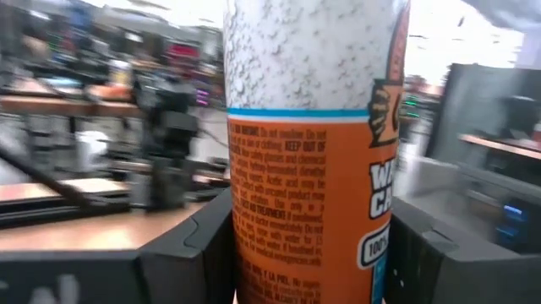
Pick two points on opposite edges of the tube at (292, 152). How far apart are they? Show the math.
True span ≈ 4.1 cm
Endpoints: (230, 152), (396, 152)
Span in the image = 396 - 230 = 166 px
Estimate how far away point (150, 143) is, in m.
0.437
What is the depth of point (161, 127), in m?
0.441
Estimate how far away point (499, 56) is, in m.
3.180
